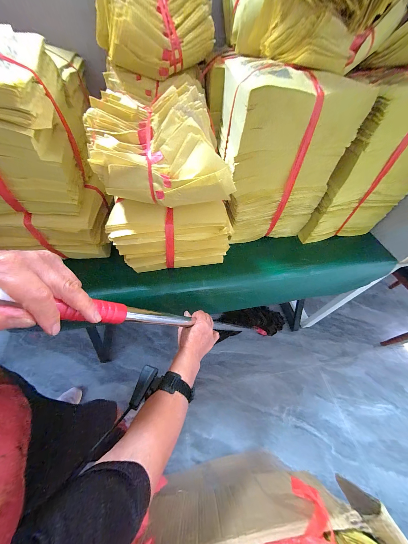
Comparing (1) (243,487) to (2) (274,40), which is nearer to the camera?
(2) (274,40)

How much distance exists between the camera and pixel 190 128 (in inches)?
11.72

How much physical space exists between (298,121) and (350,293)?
796mm

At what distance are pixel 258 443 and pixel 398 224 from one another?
1092mm

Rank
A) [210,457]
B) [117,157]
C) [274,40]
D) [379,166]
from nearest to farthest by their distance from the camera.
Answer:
[117,157]
[274,40]
[379,166]
[210,457]

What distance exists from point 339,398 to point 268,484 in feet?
2.546

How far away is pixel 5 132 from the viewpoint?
300mm

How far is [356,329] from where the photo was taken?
1.258 metres

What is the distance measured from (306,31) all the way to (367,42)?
118mm

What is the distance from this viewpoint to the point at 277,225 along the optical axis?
1.933ft

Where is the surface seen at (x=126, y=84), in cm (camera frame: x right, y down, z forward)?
(-19.3, -46.7, 46.6)

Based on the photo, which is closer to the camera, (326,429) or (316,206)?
(316,206)

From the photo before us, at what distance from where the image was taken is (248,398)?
1.009 metres

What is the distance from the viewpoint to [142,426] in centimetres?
27.4

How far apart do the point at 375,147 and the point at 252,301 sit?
48.0 cm

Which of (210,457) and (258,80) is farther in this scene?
(210,457)

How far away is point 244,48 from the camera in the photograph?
0.475m

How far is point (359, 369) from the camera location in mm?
1124

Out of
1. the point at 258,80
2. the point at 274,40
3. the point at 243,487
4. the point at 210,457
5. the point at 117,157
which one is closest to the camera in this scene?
the point at 117,157

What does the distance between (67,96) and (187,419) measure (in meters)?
1.303

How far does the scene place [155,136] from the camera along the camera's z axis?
0.312 m

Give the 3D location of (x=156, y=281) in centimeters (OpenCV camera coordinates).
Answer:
(-13.8, 2.9, 54.0)

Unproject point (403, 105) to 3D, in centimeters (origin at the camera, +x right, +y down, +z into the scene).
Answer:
(38.4, -32.0, 35.9)
